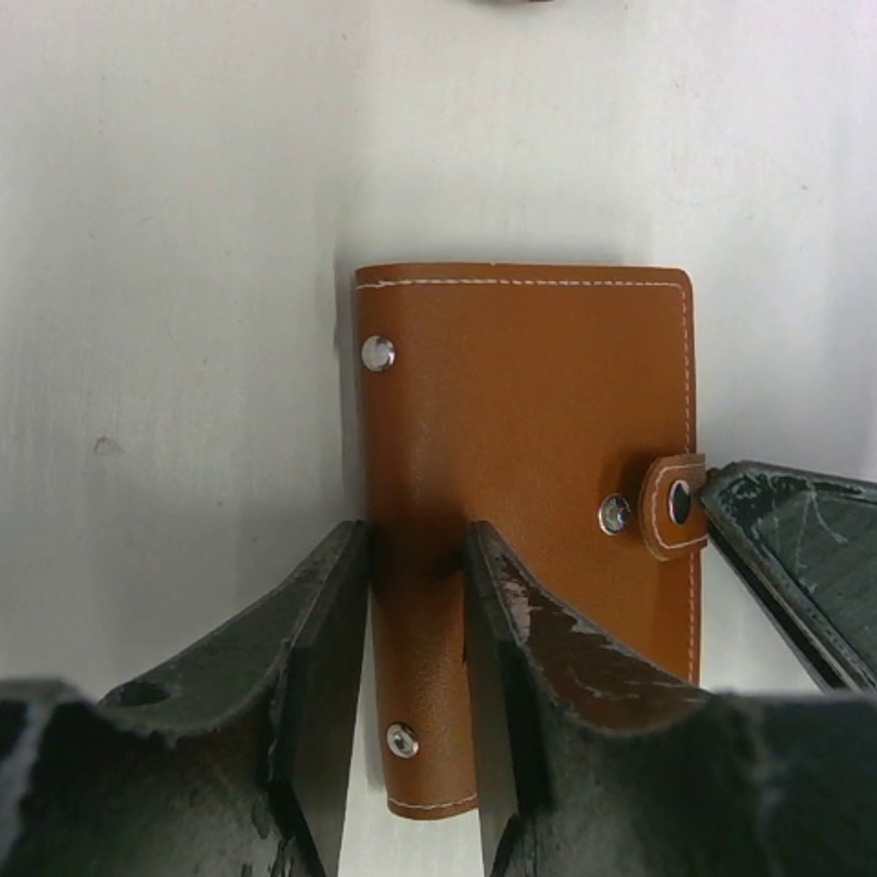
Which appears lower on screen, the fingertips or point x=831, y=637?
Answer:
point x=831, y=637
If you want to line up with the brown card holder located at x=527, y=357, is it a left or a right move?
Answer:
right
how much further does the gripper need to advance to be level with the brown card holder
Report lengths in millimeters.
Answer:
27
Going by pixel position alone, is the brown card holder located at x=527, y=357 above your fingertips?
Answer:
yes
